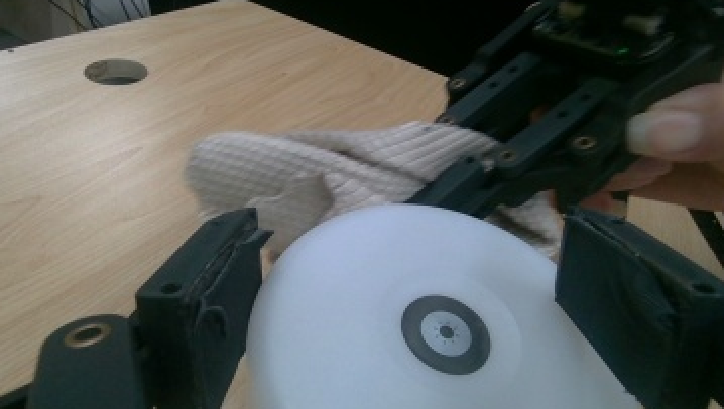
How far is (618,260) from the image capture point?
73mm

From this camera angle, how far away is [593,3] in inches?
6.02

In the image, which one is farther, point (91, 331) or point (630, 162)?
point (630, 162)

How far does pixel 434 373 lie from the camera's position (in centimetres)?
6.9

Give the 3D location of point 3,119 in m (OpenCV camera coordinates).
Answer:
(-0.248, -0.059, 0.300)

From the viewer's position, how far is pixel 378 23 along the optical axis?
75.6cm

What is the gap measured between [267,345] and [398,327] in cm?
2.2

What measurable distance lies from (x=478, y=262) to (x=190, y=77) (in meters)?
0.374

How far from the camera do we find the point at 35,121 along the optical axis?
12.01 inches

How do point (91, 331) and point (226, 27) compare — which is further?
point (226, 27)

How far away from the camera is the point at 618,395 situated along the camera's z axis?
7.3 centimetres

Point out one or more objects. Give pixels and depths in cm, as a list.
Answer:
- cloth (329, 172): 14.1 cm

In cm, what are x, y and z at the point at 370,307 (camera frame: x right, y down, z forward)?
(0.1, 1.8, 7.7)

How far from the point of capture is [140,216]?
256 mm

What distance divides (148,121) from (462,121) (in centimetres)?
26.6

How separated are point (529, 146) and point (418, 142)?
36 mm

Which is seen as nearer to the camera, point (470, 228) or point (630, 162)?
point (470, 228)

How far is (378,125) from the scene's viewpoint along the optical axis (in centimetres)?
39.1
